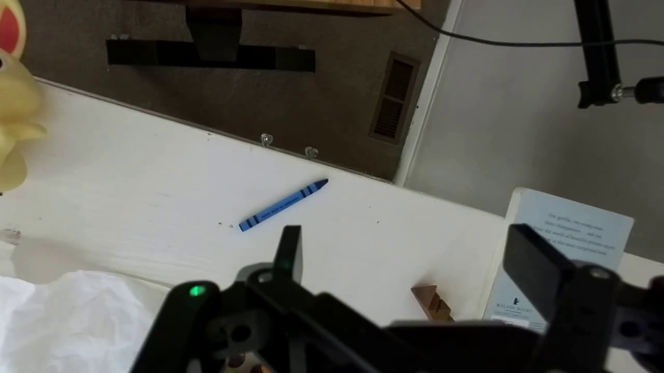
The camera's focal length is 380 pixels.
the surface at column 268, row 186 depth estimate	32.5 cm.
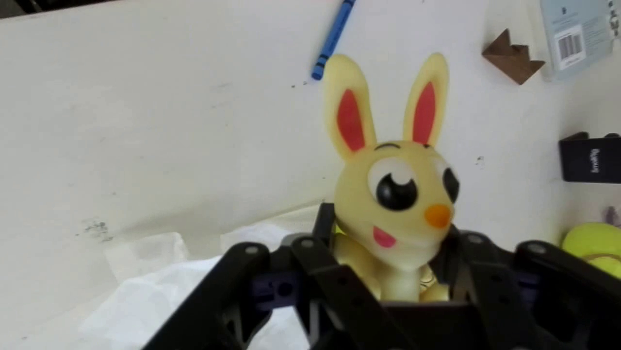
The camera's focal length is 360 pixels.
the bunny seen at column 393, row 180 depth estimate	13.0 cm.
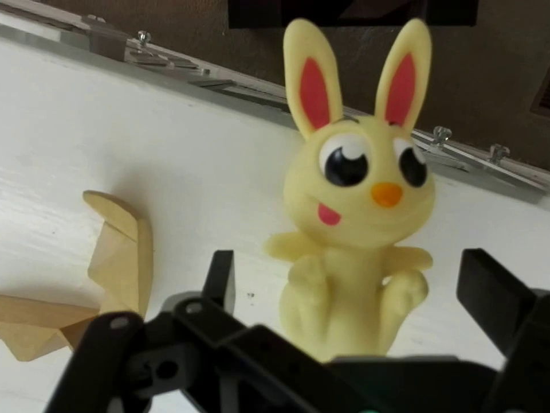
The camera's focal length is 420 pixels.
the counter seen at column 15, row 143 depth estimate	18.5 cm.
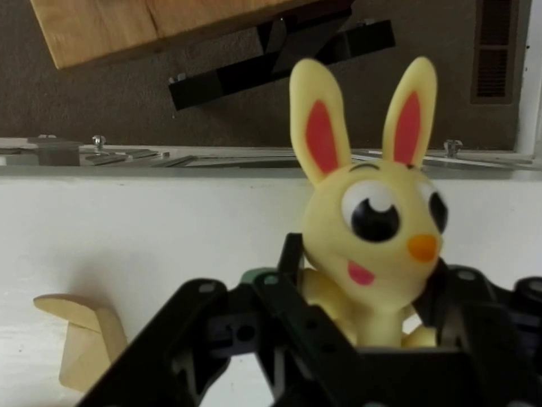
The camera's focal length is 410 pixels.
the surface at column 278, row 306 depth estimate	11.3 cm.
